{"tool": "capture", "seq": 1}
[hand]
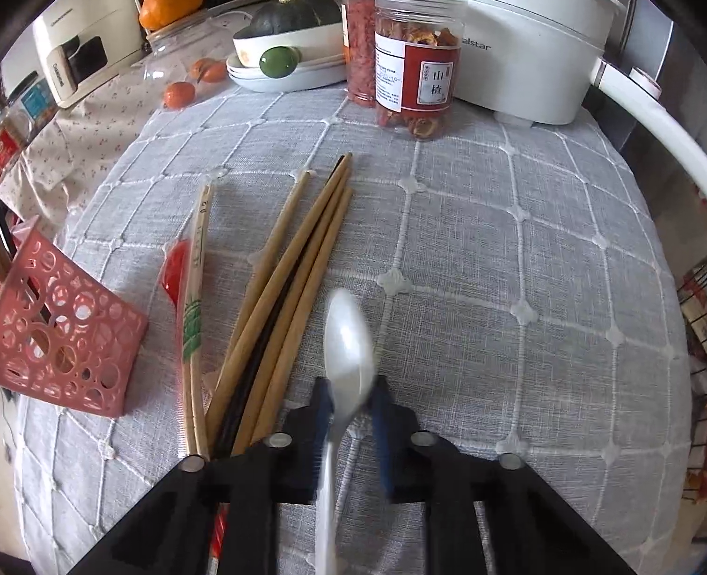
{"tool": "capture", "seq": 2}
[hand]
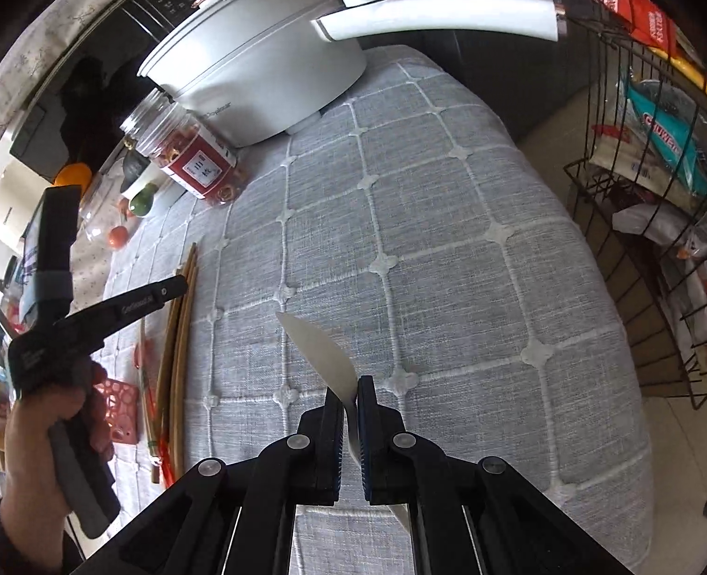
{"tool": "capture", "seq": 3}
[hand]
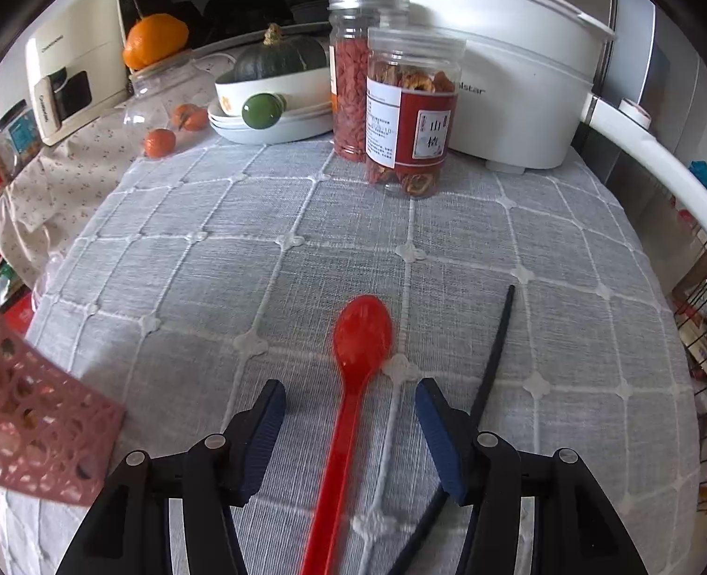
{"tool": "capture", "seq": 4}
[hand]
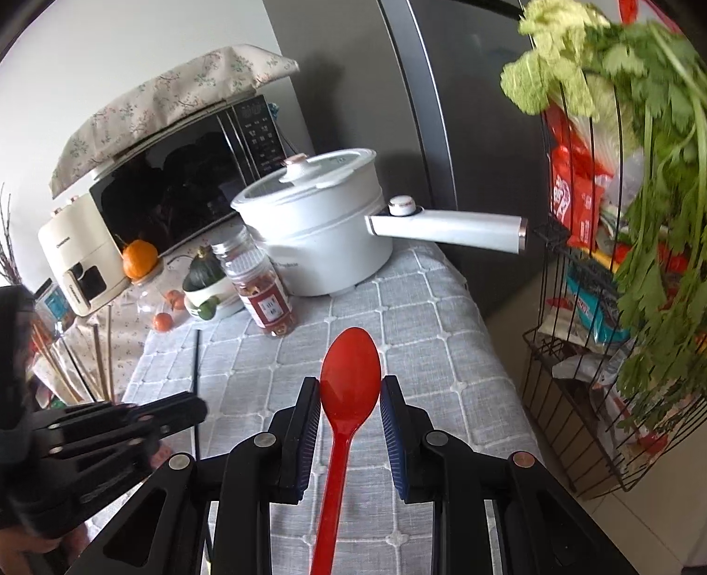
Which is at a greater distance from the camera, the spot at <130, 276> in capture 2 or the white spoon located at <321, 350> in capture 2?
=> The spot at <130, 276> in capture 2, by depth.
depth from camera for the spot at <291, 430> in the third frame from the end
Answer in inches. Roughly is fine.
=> Roughly 6 inches.
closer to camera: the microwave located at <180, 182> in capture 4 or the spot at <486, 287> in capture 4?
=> The microwave located at <180, 182> in capture 4 is in front.
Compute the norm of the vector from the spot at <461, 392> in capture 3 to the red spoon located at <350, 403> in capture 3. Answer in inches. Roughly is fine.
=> It comes to 2 inches.
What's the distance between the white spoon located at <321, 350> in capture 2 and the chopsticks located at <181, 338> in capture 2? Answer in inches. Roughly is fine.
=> That's roughly 6 inches.
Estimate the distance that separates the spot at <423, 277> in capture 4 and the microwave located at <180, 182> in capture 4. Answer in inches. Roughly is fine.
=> My estimate is 21 inches.
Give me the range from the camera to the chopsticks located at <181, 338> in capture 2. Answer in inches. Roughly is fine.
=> About 9 inches.
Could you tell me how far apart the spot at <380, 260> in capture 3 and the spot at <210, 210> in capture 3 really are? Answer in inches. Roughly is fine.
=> They're about 5 inches apart.
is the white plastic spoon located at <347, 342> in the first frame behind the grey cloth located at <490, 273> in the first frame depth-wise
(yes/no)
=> No.
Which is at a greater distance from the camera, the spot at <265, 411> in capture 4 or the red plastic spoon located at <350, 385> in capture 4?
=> The spot at <265, 411> in capture 4 is the more distant one.
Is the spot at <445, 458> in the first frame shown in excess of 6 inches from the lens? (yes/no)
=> No.
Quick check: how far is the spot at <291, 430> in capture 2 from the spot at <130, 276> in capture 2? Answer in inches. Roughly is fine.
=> ~14 inches
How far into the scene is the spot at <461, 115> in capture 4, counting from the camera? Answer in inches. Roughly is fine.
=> I'd estimate 16 inches.
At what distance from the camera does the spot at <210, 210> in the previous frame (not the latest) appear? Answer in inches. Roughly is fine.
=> The spot at <210, 210> in the previous frame (not the latest) sits about 8 inches away.
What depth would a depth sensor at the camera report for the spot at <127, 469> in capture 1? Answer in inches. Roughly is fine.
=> I'd estimate 4 inches.
